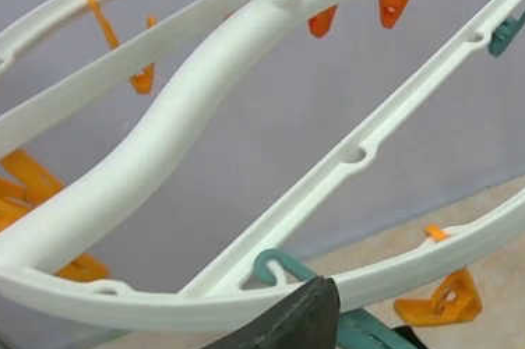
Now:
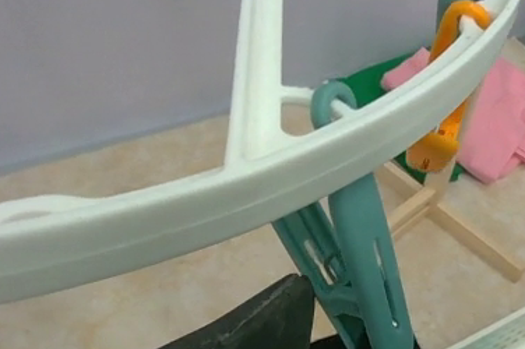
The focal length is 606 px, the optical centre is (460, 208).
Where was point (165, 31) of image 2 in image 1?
[422, 135]
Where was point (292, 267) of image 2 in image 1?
out of view
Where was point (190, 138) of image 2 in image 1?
[443, 219]
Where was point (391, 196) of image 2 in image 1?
out of view
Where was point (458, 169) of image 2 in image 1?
out of view
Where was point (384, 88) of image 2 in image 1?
out of view
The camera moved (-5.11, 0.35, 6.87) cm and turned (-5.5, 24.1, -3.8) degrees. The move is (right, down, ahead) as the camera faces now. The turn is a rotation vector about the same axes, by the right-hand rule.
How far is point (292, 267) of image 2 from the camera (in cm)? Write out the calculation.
In image 1: out of view, so can't triangulate
Estimated depth ~ 61.9 cm
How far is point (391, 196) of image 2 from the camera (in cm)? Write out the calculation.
In image 1: out of view, so can't triangulate
Estimated depth ~ 71.6 cm
